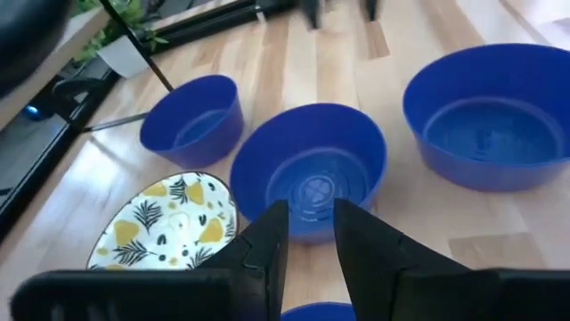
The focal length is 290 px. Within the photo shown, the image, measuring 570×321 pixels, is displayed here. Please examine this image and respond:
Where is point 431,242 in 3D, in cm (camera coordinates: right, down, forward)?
(10.1, 5.5, 20.0)

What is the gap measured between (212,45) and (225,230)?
0.425 m

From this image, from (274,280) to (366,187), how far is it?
18.6 centimetres

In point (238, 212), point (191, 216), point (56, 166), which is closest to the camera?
point (238, 212)

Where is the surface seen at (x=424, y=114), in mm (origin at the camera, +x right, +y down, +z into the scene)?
(122, -43, 254)

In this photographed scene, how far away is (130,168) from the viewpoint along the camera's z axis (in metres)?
0.379

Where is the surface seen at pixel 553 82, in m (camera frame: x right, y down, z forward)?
(0.200, -0.061, 0.214)

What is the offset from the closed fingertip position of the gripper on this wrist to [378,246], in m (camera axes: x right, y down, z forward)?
(0.012, 0.001, -0.041)

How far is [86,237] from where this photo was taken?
0.323 metres

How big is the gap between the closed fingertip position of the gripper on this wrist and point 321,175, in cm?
15.8

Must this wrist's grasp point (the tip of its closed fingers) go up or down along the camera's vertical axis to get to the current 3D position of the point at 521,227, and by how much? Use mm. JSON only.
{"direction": "down", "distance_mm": 23}

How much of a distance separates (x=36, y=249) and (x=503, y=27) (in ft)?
1.949

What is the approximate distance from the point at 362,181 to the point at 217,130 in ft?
0.499

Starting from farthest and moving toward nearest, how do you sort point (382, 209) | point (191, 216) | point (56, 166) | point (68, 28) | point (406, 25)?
point (56, 166), point (406, 25), point (68, 28), point (191, 216), point (382, 209)

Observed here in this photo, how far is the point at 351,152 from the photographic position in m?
0.262

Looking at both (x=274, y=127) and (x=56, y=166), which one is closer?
(x=274, y=127)

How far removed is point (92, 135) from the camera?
47.8 cm

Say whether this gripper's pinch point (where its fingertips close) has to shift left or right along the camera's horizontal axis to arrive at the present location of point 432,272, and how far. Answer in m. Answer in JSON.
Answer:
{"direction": "right", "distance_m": 0.019}

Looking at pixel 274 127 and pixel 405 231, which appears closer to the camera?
pixel 405 231

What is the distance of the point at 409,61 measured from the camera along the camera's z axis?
328mm

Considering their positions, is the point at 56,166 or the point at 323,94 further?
the point at 56,166

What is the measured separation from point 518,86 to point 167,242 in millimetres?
326

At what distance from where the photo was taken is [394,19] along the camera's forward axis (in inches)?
15.51

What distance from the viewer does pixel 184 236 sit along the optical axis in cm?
25.8

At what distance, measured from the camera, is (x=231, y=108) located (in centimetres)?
30.1

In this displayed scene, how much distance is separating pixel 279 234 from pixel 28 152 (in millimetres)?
571

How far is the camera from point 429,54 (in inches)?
12.76
